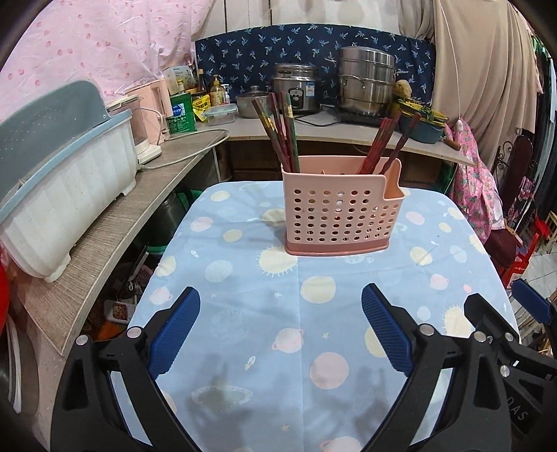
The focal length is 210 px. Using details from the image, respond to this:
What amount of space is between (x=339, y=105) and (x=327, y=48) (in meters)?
0.411

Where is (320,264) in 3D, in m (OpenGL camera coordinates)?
(0.065, -0.061, -0.329)

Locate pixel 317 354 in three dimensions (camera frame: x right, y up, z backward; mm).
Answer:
(47, -158, -225)

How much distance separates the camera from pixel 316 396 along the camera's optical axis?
184 mm

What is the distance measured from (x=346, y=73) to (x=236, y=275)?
903 millimetres

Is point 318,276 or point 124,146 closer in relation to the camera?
point 318,276

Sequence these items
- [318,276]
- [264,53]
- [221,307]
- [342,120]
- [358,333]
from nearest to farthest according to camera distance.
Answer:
[358,333] → [221,307] → [318,276] → [342,120] → [264,53]

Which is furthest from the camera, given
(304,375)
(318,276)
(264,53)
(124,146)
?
(264,53)

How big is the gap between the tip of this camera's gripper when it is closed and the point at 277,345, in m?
0.157

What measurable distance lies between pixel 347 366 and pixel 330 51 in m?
1.333

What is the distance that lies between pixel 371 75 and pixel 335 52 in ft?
1.307

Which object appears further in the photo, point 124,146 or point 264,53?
point 264,53

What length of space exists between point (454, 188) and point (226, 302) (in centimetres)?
109.6

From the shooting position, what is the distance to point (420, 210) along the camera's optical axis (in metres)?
0.420

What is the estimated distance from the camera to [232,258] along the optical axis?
0.347 meters

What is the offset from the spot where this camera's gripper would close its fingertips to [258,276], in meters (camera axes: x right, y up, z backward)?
(-0.031, -0.043, -0.189)

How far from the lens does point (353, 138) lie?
0.690 m

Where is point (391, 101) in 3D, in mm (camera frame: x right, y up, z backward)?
(529, 585, -783)

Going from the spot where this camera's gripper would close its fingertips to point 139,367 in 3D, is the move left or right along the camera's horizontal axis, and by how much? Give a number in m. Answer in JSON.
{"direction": "left", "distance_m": 0.045}

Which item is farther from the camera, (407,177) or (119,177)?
(407,177)

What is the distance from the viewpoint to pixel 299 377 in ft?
0.670

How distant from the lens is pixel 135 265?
1.812 ft

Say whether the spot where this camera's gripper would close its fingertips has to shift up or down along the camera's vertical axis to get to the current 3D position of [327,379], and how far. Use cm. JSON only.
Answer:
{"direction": "down", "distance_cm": 14.6}

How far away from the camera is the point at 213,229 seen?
1.323 feet

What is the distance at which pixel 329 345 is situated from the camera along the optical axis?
0.232m

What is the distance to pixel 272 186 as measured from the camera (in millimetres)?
510

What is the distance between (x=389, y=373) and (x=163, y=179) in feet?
1.862
